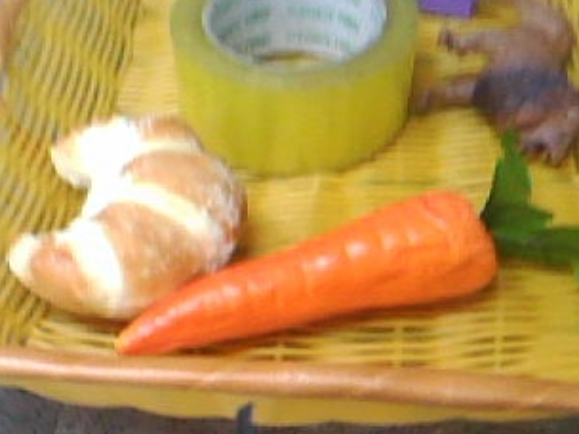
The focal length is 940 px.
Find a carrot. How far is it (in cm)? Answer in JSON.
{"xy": [421, 250], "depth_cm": 32.8}
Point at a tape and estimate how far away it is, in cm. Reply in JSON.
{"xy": [296, 40], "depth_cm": 46.4}
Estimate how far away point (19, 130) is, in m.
0.394
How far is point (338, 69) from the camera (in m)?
0.384
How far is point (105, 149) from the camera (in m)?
0.367
